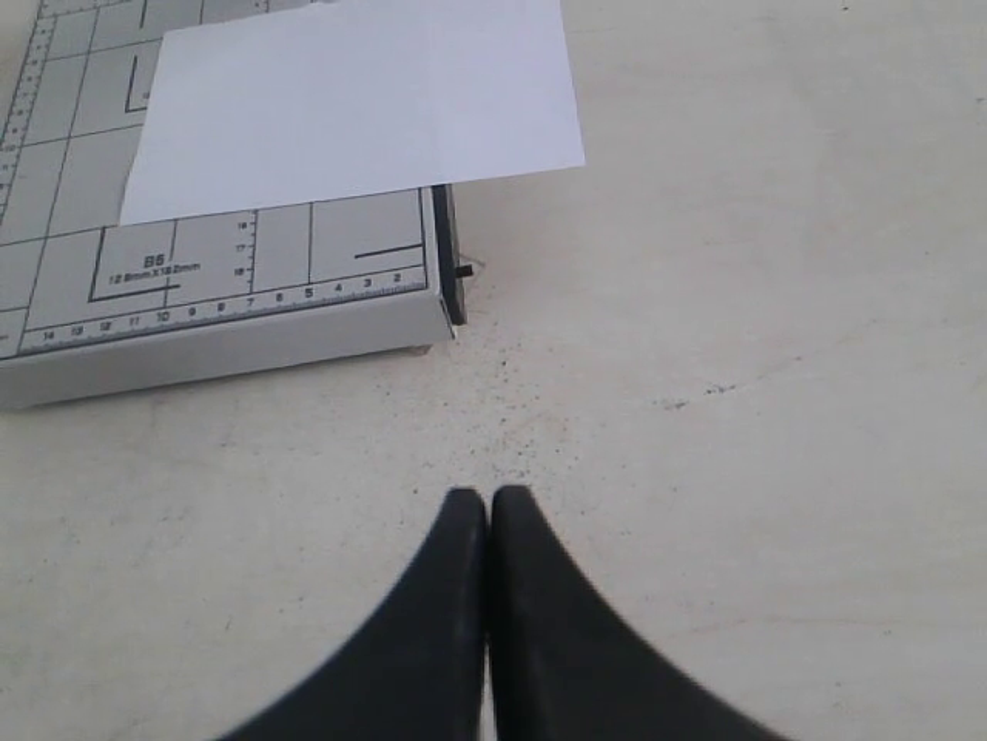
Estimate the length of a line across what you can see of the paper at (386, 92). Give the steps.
Physical size ≈ 16.6 cm
Endpoints: (145, 125), (568, 68)
Size in the image = sqrt((568 - 145)^2 + (125 - 68)^2) = 427 px
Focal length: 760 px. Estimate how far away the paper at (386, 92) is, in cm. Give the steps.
Distance = focal length * physical size / size in the image = 760 * 16.6 / 427 = 29.5 cm
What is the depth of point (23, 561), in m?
0.258
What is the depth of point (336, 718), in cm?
6.1
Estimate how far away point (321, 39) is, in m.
0.311
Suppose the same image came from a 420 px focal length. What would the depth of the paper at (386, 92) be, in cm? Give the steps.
Distance = focal length * physical size / size in the image = 420 * 16.6 / 427 = 16.3 cm
